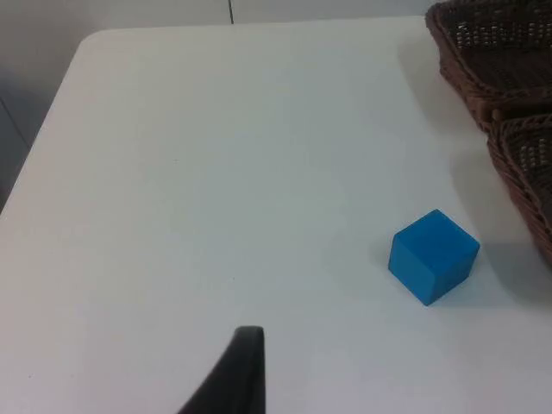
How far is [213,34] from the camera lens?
736 mm

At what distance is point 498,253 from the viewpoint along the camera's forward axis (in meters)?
0.48

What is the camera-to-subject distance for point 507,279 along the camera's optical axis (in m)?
0.46

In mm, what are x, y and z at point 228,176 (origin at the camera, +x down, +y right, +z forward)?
(-43, -54, 555)

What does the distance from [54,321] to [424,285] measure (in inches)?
12.21

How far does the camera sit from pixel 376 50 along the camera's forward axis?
69.0cm

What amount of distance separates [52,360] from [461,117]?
0.48m

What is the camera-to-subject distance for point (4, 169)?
93.9 centimetres

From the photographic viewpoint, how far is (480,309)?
1.445 feet

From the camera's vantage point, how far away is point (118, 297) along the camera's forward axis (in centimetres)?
46.4

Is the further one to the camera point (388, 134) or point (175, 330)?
point (388, 134)

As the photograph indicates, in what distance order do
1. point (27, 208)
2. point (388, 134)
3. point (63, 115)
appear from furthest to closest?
point (63, 115)
point (388, 134)
point (27, 208)

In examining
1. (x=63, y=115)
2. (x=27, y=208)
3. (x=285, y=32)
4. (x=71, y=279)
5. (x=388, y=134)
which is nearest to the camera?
(x=71, y=279)

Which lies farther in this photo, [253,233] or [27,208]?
[27,208]

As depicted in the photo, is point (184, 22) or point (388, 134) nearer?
point (388, 134)

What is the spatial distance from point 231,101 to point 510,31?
0.34 m

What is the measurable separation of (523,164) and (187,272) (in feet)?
1.09

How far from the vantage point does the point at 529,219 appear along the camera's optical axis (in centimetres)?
42.5

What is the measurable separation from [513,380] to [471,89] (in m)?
0.27

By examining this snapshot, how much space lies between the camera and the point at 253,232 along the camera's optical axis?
50.5cm

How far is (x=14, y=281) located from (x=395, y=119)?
1.391ft

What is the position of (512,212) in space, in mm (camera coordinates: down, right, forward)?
(-4, 221, 505)

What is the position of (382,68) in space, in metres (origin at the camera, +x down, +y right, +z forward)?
(-0.185, 0.129, 0.664)
